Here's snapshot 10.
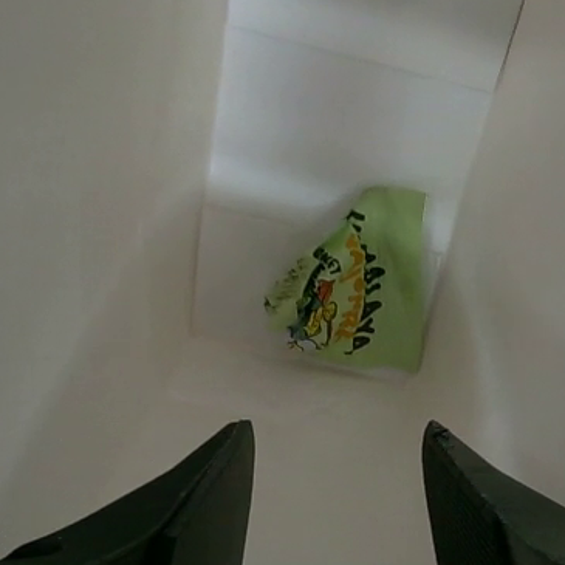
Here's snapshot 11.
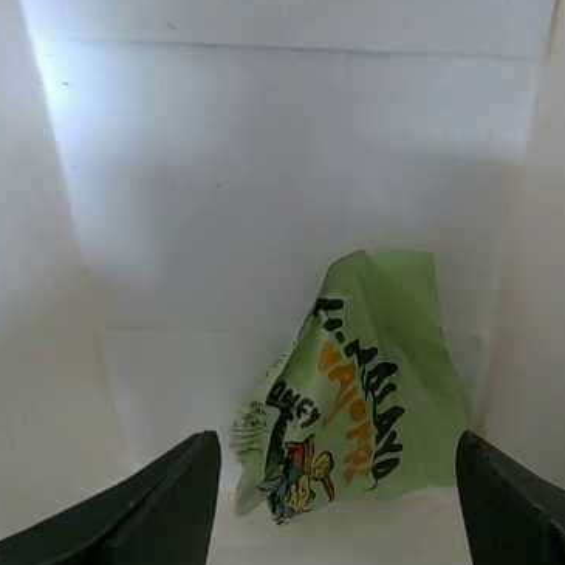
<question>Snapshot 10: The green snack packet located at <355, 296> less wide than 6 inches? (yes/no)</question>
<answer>yes</answer>
